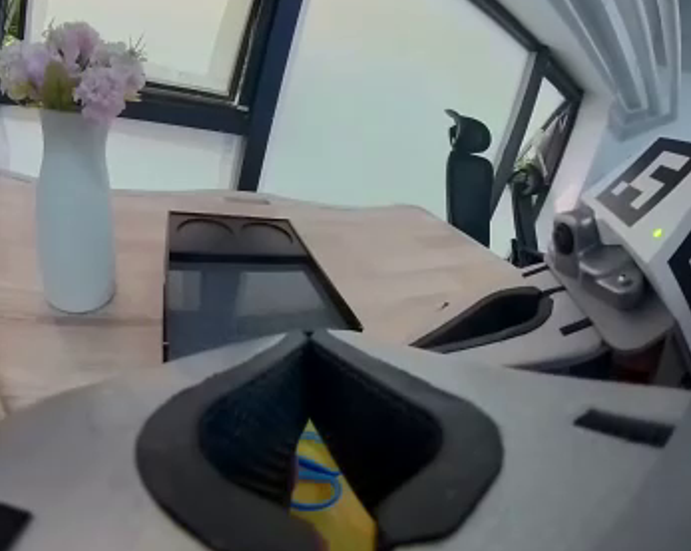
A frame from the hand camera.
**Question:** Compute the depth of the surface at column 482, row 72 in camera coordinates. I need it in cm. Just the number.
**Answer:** 138.1

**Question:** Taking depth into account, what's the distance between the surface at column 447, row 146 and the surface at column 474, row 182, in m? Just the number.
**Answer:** 0.496

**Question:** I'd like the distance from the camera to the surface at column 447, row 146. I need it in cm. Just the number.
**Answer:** 155.2

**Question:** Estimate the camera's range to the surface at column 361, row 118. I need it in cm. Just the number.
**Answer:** 116.4

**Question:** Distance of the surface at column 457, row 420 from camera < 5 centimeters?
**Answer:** no

